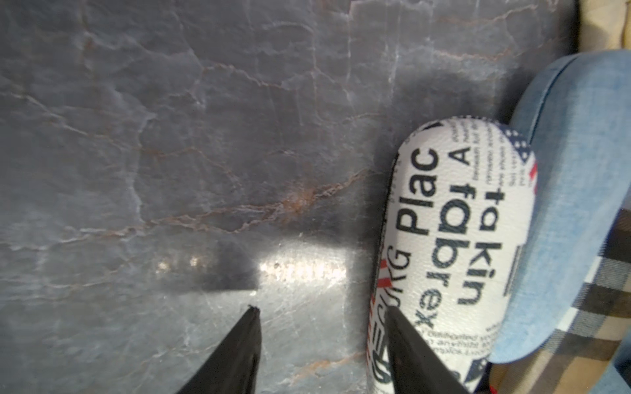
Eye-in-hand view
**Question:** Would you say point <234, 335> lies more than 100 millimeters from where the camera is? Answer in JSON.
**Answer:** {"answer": false}

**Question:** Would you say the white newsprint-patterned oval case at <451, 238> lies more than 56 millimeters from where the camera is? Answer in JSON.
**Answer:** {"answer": true}

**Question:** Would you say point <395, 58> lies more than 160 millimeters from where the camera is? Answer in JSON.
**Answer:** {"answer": false}

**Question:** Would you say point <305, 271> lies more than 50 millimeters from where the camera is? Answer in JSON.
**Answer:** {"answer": true}

